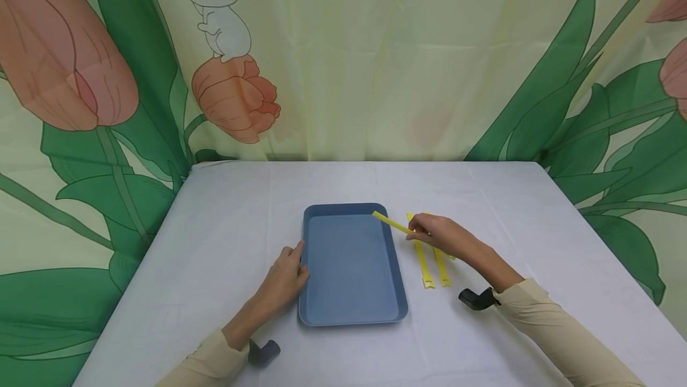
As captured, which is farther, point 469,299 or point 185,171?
point 185,171

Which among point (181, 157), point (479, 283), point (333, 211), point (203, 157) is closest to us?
point (479, 283)

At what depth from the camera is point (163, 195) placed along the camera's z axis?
61.5cm

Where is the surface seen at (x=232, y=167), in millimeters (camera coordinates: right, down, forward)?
(-309, -84, 722)

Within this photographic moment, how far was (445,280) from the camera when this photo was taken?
0.496m

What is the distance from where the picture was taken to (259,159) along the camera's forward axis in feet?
2.501

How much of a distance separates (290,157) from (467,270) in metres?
0.564

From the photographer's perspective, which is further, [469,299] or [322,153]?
[322,153]

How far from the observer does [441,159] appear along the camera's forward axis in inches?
30.84

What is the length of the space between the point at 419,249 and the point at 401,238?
0.046 m

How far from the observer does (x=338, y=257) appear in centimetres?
52.2

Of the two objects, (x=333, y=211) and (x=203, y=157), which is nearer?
(x=333, y=211)

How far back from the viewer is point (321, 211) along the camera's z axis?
0.585m

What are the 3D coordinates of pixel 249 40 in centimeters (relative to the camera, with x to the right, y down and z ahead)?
(-18.7, -34.9, 51.8)

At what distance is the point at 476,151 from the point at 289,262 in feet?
2.156

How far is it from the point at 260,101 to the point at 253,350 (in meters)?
0.585

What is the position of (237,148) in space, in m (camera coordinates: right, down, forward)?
(-0.308, -0.150, 0.749)

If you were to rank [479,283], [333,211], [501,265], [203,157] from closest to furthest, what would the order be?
[501,265] < [479,283] < [333,211] < [203,157]

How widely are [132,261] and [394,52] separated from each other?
0.709 m

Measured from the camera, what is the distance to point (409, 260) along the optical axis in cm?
52.8

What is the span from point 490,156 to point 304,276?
678 millimetres

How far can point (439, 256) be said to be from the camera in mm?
533

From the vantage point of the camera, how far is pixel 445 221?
17.79 inches
